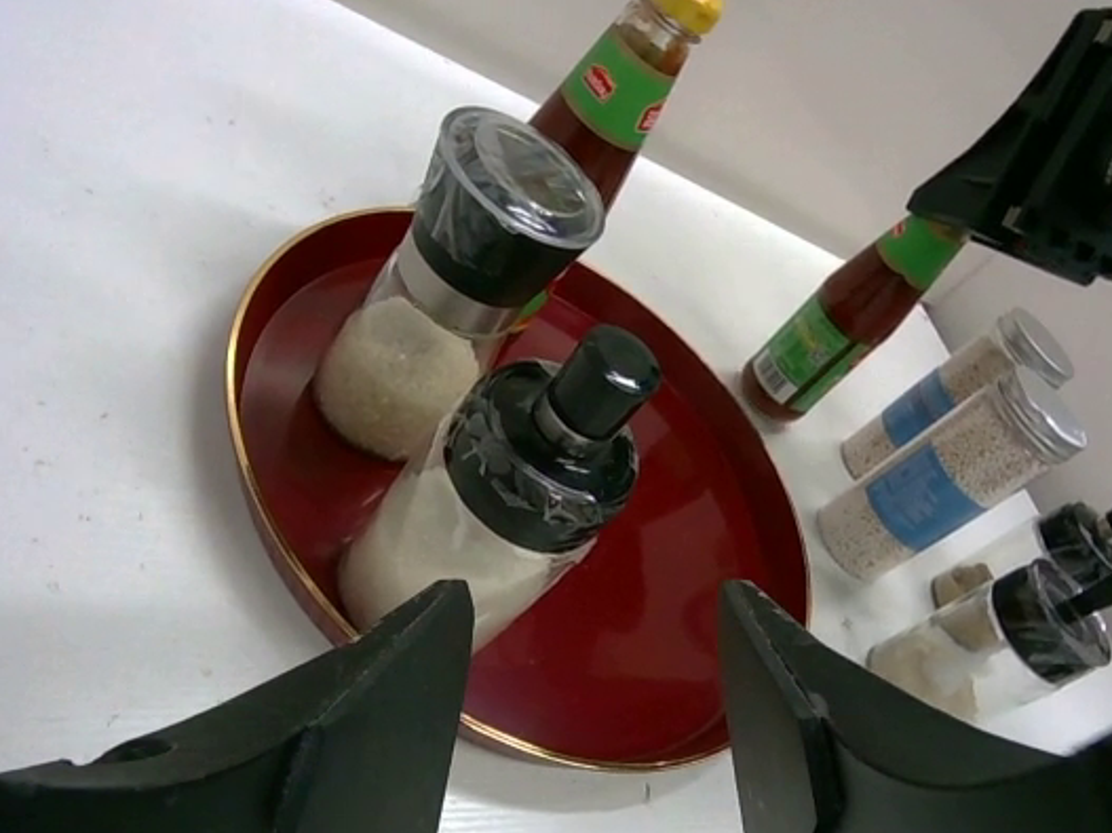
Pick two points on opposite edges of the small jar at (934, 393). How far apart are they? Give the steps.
Real span ~ 14.0 cm
Opposite edges: (859, 428), (1053, 340)
Span in pixels = sqrt((1053 - 859)**2 + (428 - 340)**2) = 213 px
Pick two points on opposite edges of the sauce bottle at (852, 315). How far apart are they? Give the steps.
Real span ~ 5.1 cm
Opposite edges: (821, 284), (879, 342)
Span in pixels = sqrt((879 - 821)**2 + (342 - 284)**2) = 82 px
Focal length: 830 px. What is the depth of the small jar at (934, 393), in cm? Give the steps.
Depth = focal length * real span / span in pixels = 830 * 14.0 / 213 = 54.6 cm
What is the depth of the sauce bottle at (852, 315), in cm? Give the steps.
Depth = focal length * real span / span in pixels = 830 * 5.1 / 82 = 51.6 cm
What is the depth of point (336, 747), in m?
0.084
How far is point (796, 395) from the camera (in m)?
0.524
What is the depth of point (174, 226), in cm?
34.7
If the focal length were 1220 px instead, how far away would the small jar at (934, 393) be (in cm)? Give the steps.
Depth = focal length * real span / span in pixels = 1220 * 14.0 / 213 = 80.2 cm
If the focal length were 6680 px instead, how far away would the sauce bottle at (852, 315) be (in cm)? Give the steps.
Depth = focal length * real span / span in pixels = 6680 * 5.1 / 82 = 415.5 cm
